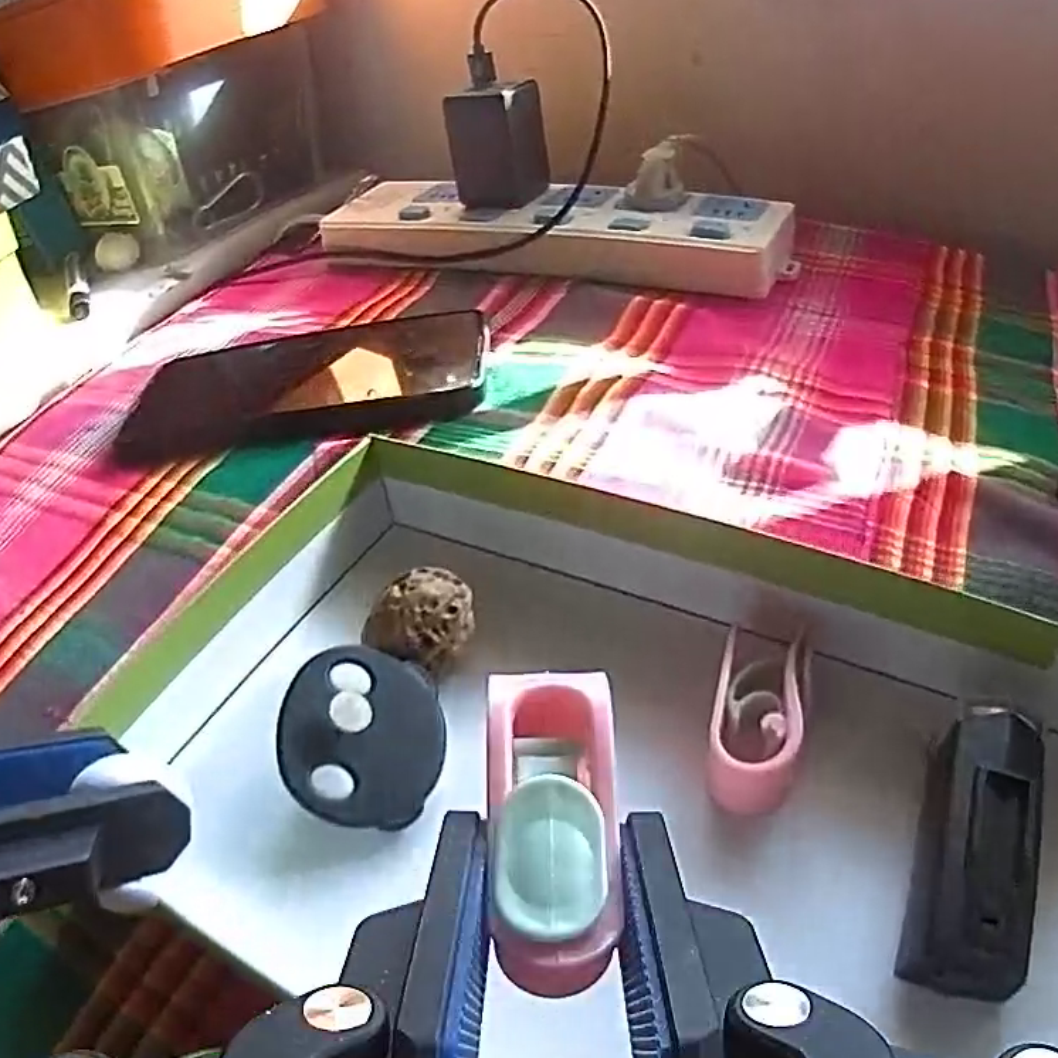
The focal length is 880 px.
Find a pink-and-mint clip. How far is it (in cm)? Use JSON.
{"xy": [552, 804], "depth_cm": 11.4}
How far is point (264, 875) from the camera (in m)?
0.196
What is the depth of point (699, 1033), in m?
0.074
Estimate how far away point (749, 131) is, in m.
0.455
